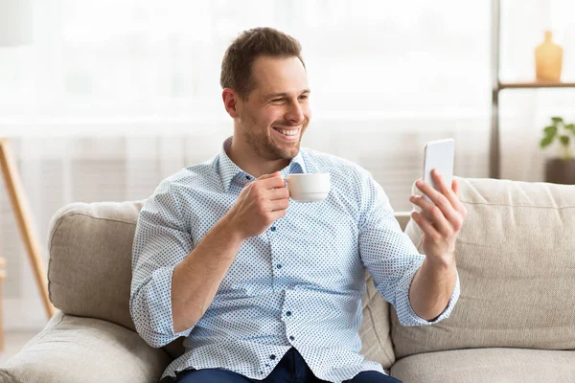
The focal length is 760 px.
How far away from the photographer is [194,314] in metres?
1.77

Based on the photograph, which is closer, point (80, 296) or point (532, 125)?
point (80, 296)

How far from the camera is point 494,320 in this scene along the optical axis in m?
2.10

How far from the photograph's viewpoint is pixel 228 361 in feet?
6.01

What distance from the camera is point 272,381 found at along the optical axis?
180cm

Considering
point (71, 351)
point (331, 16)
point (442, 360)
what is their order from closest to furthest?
1. point (71, 351)
2. point (442, 360)
3. point (331, 16)

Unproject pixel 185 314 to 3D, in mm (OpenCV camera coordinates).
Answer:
(-236, 285, 1766)

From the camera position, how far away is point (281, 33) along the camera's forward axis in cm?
204

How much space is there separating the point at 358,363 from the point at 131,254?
672 millimetres

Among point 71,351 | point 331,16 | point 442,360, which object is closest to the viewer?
point 71,351

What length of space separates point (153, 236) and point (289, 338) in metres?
0.42

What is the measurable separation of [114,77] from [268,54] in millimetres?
1675

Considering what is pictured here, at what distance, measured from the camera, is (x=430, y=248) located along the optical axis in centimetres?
162

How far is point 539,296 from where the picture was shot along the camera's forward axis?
6.86 ft

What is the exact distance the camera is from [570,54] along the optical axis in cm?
334

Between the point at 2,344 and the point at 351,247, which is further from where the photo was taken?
the point at 2,344

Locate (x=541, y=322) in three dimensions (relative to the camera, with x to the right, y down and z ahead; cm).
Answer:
(70, 36, 210)

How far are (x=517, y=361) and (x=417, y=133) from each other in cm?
164

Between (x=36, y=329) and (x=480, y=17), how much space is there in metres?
2.53

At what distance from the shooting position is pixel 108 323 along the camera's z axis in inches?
78.4

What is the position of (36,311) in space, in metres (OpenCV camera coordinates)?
(-1.20, 0.58, 3.65)

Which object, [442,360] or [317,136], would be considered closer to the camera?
[442,360]

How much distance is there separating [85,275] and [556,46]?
212 centimetres
